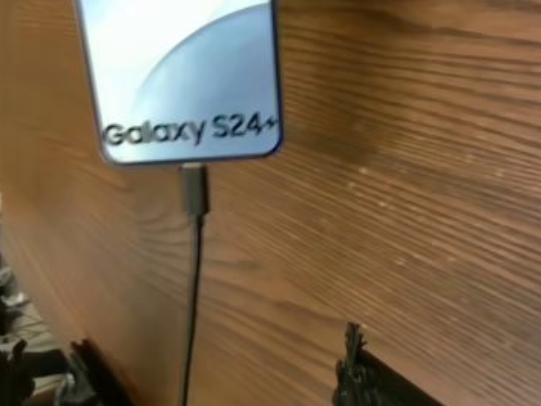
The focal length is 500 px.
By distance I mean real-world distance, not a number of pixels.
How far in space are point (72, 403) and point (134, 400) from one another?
0.071 m

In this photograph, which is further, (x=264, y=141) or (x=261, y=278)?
(x=261, y=278)

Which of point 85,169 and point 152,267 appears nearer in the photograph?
point 152,267

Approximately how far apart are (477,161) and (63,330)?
1.739 ft

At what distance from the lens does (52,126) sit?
1.949ft

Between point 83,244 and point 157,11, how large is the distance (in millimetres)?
412

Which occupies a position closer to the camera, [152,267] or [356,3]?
[356,3]

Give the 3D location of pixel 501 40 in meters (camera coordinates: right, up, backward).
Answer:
(0.092, 0.066, -0.217)

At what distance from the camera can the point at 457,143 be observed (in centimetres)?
23.2

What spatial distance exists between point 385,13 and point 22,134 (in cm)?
60.6

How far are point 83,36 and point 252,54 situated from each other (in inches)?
2.56

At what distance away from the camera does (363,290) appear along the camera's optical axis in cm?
27.0

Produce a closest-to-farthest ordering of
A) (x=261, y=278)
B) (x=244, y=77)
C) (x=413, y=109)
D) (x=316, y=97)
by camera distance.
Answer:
(x=244, y=77) → (x=413, y=109) → (x=316, y=97) → (x=261, y=278)

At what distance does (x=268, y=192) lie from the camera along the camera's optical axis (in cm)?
31.6

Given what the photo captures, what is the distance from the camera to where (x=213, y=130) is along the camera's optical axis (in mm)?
187

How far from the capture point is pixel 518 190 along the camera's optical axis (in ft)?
0.707

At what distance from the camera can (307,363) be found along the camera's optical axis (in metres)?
0.301

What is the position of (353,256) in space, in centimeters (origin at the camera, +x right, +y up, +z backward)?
(4.2, -2.8, -27.4)

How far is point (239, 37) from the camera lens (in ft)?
0.574

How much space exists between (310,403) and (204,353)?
0.337ft

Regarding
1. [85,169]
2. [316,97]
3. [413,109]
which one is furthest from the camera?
[85,169]

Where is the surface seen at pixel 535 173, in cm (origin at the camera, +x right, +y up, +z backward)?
(10.1, 1.1, -21.1)

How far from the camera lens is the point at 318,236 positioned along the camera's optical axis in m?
0.290
